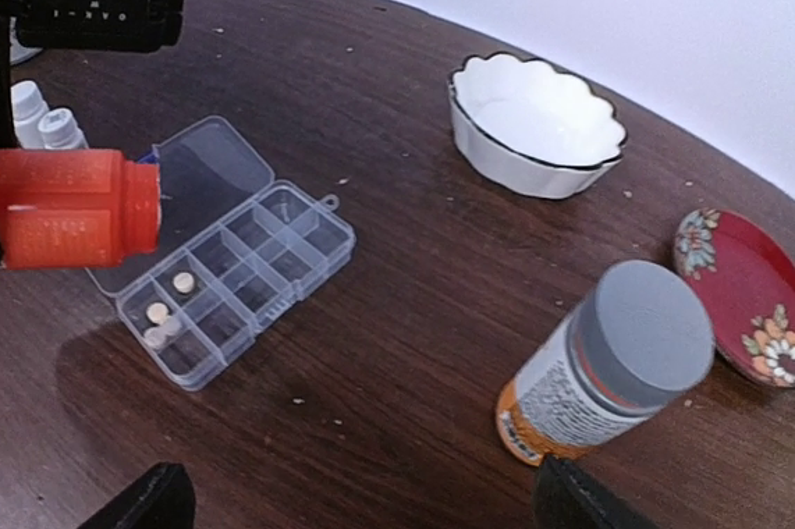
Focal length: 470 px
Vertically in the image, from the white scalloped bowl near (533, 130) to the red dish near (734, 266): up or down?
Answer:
down
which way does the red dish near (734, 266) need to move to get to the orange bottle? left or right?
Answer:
left
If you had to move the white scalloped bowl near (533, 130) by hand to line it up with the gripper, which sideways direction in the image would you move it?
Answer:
left
